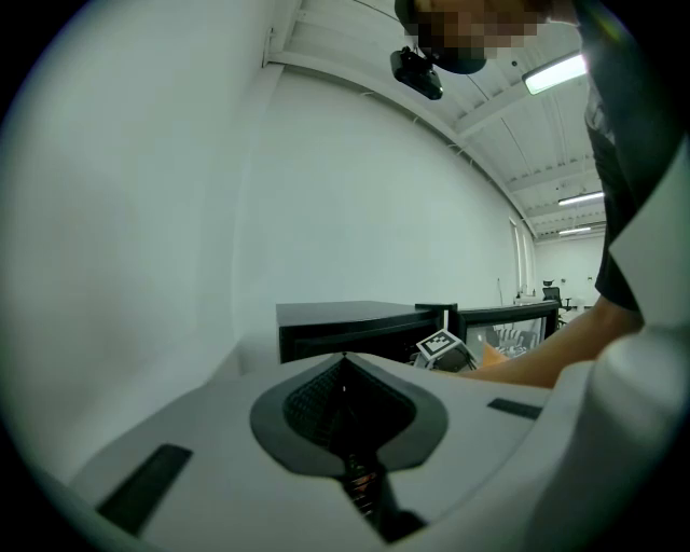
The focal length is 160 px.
<question>Where along the depth axis is pixel (x=221, y=206), counting from the camera?</question>
<answer>57.6 centimeters</answer>
<question>Please report the distance between the lens and pixel (x=298, y=126).</question>
<answer>75.0 centimeters</answer>
<question>Between pixel (x=465, y=347) and pixel (x=232, y=165), which is nearer the lens?</question>
<answer>pixel (x=465, y=347)</answer>
